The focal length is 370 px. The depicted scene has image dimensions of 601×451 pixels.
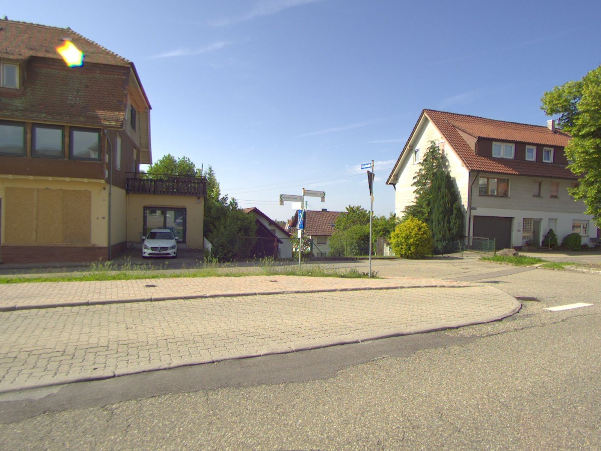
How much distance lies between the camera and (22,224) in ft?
59.1

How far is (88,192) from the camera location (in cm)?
1881

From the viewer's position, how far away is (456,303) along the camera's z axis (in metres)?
7.79

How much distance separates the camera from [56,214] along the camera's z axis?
18.4m

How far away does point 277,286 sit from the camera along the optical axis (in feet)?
26.2

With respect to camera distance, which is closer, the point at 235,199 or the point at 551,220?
the point at 235,199

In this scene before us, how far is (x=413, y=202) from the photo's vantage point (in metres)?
32.8

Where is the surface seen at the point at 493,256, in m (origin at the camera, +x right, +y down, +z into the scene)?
(10.68, 1.68, 20.73)

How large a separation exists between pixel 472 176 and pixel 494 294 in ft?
66.7

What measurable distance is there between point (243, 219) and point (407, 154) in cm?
1805

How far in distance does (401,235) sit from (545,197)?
15.3 meters

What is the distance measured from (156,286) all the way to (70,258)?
14106 millimetres

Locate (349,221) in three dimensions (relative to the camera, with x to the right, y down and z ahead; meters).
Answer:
(6.82, -0.57, 51.31)

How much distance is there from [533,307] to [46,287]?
9492mm

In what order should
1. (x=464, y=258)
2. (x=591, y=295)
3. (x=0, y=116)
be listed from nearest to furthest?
(x=591, y=295)
(x=0, y=116)
(x=464, y=258)

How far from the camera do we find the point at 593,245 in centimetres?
3102

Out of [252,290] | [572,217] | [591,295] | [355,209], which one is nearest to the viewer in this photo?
[252,290]

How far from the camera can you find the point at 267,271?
10.2 meters

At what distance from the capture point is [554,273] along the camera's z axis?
15107mm

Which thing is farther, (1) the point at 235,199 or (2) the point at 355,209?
(2) the point at 355,209

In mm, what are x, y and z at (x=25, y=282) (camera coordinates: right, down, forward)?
(-5527, 1105, 7308)

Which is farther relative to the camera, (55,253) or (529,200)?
(529,200)

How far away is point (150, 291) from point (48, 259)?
14.9 metres
